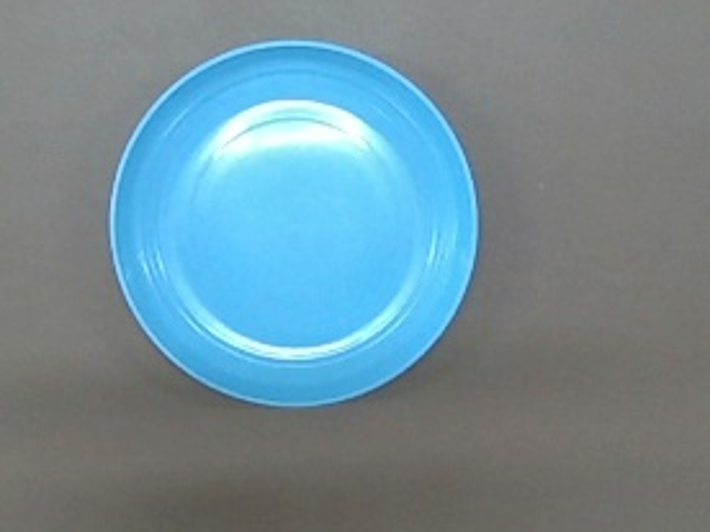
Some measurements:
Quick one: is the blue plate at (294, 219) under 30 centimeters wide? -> Yes
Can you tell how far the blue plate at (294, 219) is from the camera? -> 55.2 centimeters
